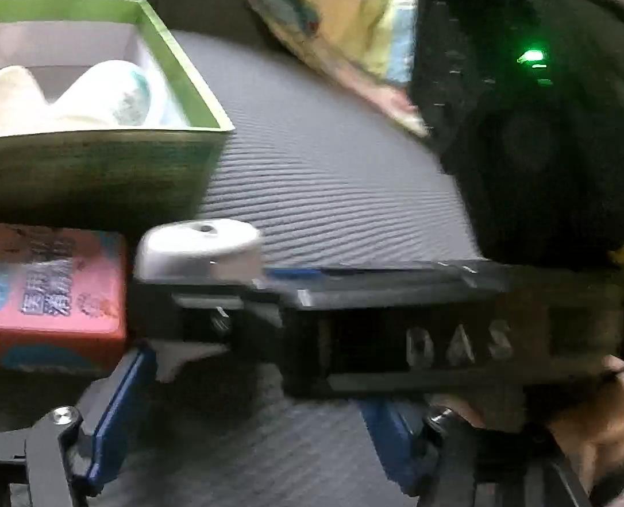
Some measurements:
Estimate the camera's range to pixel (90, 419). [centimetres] About 6.4 centimetres from the camera.
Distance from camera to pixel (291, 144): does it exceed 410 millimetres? no
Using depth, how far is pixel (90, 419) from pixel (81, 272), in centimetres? ~5.6 centimetres
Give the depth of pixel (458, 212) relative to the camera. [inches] I'd say 17.8 inches.
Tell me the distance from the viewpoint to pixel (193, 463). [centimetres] 11.2 centimetres.
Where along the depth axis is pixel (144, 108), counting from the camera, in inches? Close to 6.7 inches.
